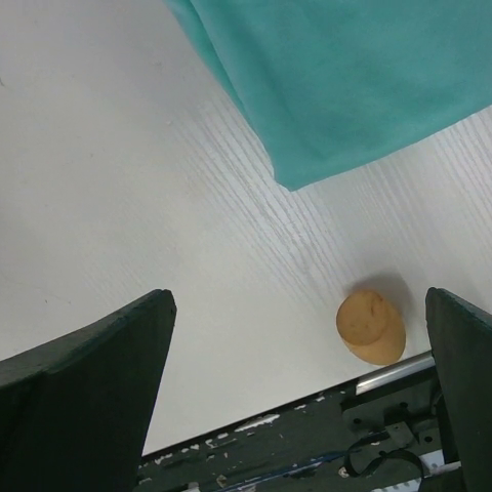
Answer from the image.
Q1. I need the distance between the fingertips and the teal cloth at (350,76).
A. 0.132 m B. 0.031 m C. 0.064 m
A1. A. 0.132 m

